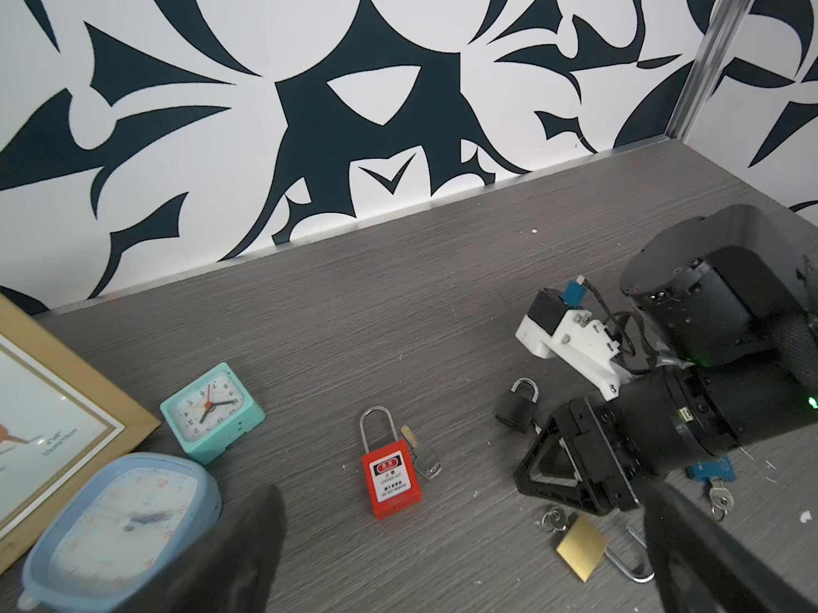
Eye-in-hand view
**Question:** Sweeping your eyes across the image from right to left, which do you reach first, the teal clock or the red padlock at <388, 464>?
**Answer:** The red padlock

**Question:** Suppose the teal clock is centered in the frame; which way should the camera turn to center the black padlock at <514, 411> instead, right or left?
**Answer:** Right

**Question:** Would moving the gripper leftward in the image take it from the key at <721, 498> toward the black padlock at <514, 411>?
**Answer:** Yes

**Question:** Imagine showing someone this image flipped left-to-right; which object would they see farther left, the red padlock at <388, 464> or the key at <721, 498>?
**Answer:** The key

